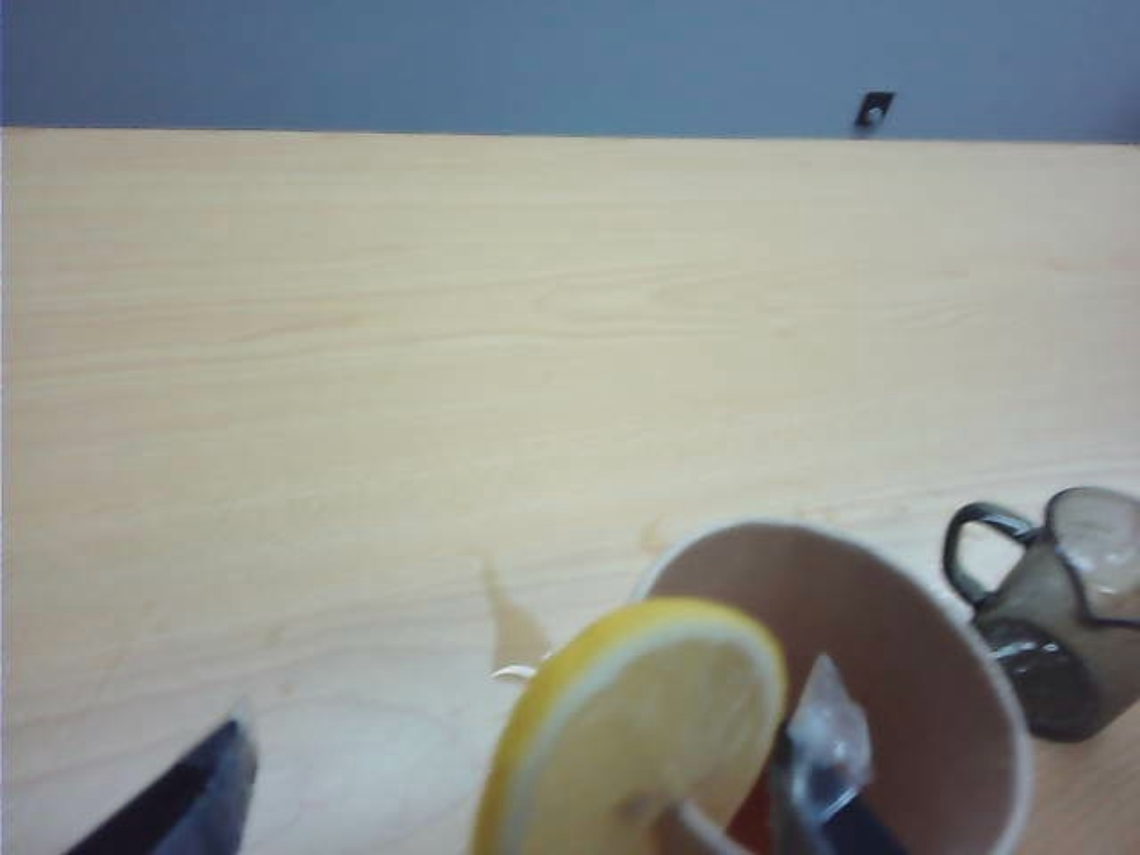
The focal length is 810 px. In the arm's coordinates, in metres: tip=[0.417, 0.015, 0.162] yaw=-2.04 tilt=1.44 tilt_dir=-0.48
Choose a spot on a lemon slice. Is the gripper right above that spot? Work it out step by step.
Lemon slice: at (633, 731)
Spot straight below the gripper: (497, 833)
Error right in the image ≈ 0.018 m
Error up in the image ≈ 0.015 m
Image right, in the arm's axes = (cos(yaw), sin(yaw)) = (cos(-2.04), sin(-2.04)) = (-0.452, -0.892)
Image up, in the arm's axes = (-sin(yaw), cos(yaw)) = (0.892, -0.452)
Move = error right × image right + error up × image up = 0.018 × (-0.452, -0.892) + 0.015 × (0.892, -0.452) = (0.005, -0.023) m
New position = tip + move = (0.417, 0.015) + (0.005, -0.023) = (0.422, -0.008) m
Distance to move = √(0.005² + (-0.023)²) = 0.024 m
Lined up (within 0.02 m)? 0.024 ≥ 0.02, so no
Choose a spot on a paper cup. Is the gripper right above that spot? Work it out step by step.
Paper cup: at (927, 697)
Spot straight below the gripper: (497, 833)
Error right in the image ≈ 0.084 m
Error up in the image ≈ 0.047 m
Image right, in the arm's axes = (cos(yaw), sin(yaw)) = (cos(-2.04), sin(-2.04)) = (-0.452, -0.892)
Image up, in the arm's axes = (-sin(yaw), cos(yaw)) = (0.892, -0.452)
Move = error right × image right + error up × image up = 0.084 × (-0.452, -0.892) + 0.047 × (0.892, -0.452) = (0.004, -0.096) m
New position = tip + move = (0.417, 0.015) + (0.004, -0.096) = (0.421, -0.081) m
Distance to move = √(0.004² + (-0.096)²) = 0.096 m
Lined up (within 0.02 m)? 0.096 ≥ 0.02, so no
